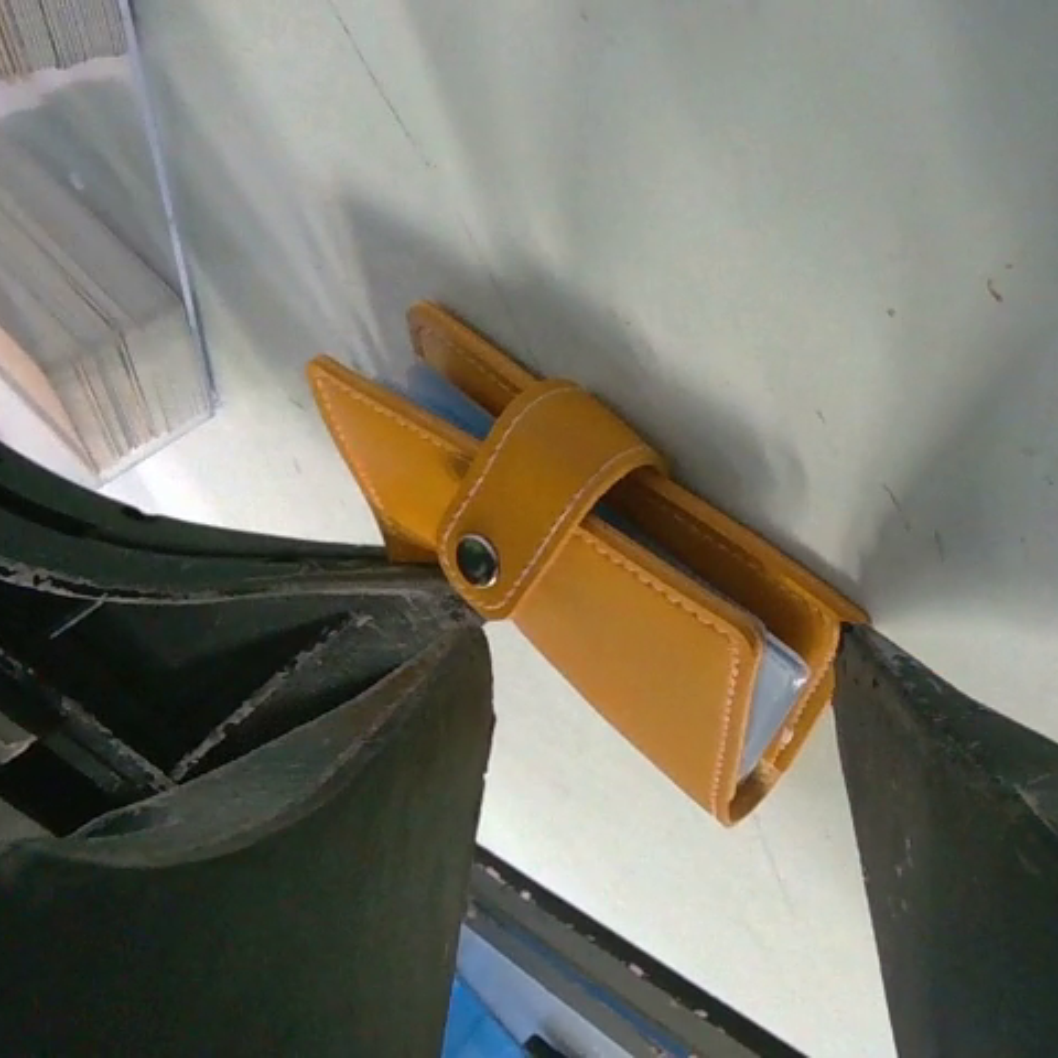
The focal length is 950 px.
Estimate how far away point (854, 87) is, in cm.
9.9
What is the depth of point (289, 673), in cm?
21.2
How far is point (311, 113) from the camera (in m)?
0.17
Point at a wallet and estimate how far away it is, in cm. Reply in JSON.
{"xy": [666, 607], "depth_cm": 15.5}
